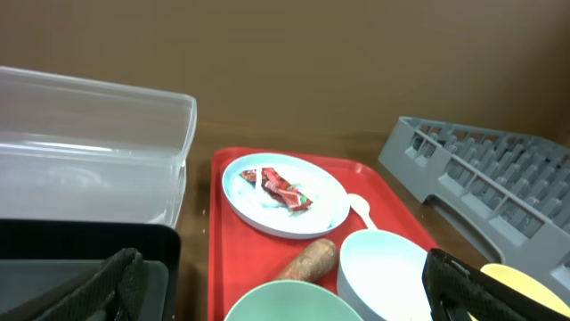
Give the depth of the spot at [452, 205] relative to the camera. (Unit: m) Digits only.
0.451

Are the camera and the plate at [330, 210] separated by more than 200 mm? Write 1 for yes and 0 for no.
1

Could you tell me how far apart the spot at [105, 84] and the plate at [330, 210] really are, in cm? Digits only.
34.7

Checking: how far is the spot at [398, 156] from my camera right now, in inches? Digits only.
22.4

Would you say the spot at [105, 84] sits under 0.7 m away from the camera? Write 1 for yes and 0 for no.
1

